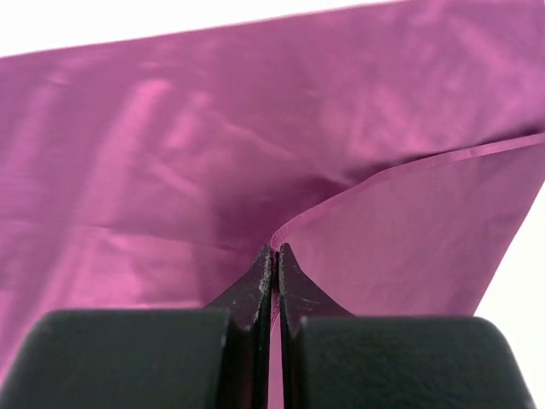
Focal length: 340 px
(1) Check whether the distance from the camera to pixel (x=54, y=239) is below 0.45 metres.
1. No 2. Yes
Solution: 2. Yes
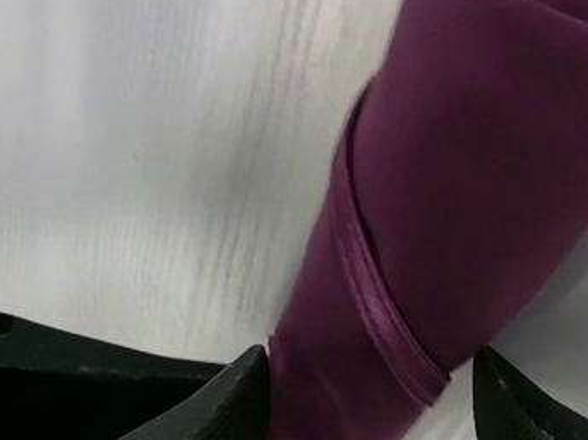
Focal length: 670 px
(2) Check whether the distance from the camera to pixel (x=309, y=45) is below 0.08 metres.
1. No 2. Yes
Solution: 1. No
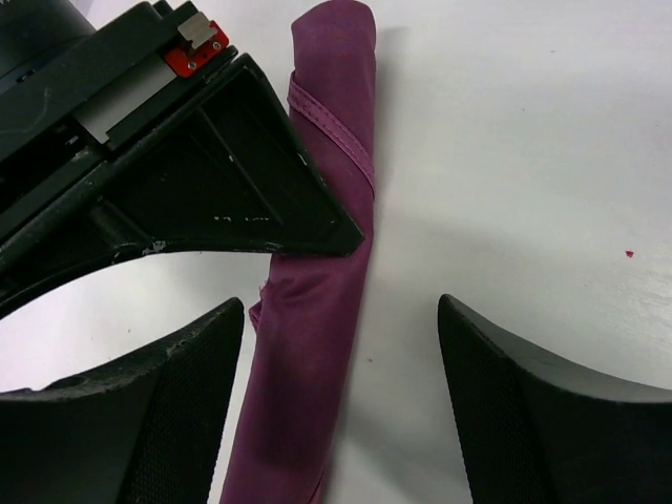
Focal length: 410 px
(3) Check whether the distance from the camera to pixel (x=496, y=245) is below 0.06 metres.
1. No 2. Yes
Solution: 1. No
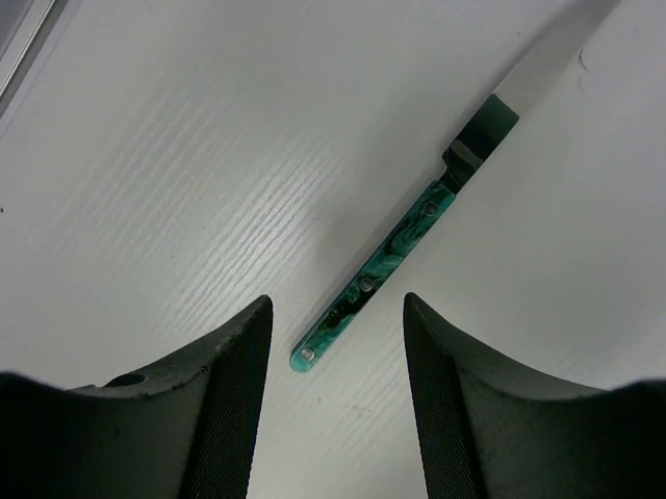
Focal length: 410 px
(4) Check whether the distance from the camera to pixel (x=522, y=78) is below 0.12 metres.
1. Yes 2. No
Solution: 2. No
